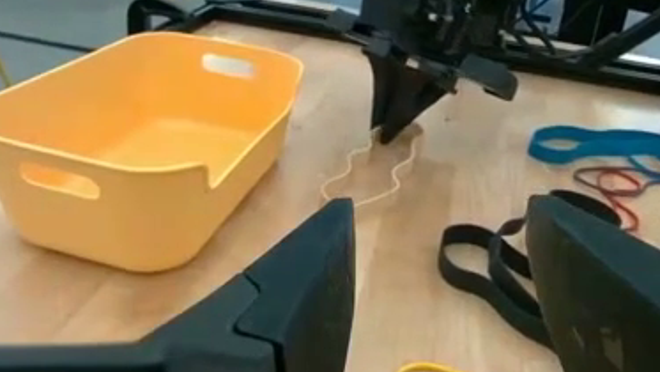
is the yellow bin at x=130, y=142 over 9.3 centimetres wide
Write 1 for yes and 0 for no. 1
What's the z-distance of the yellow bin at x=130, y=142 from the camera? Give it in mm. ~444 millimetres
